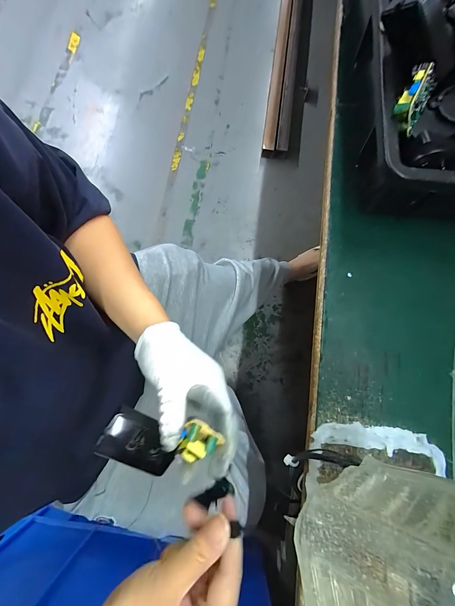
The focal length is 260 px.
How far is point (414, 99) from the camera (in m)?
0.231
